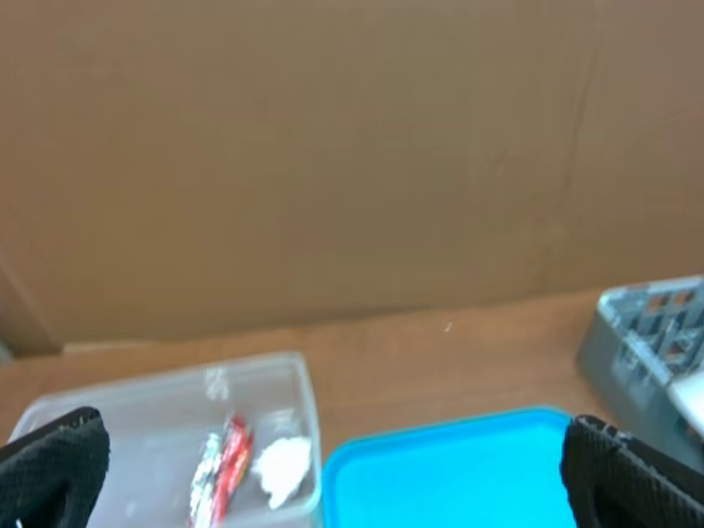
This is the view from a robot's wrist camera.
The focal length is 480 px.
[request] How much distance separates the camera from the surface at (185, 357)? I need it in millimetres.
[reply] 710
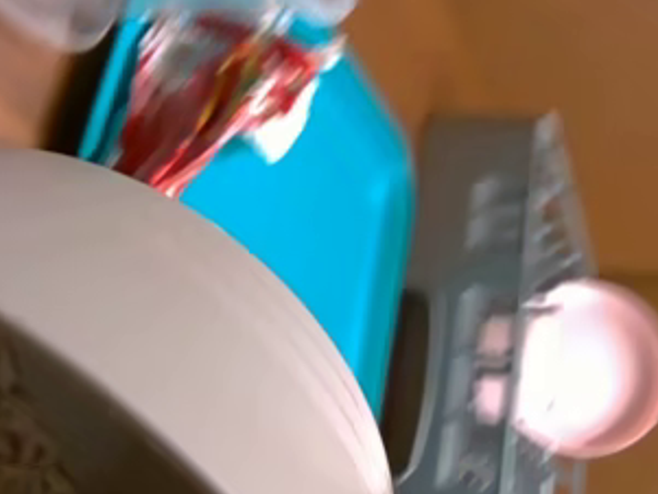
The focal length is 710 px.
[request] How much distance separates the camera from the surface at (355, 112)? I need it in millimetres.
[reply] 473
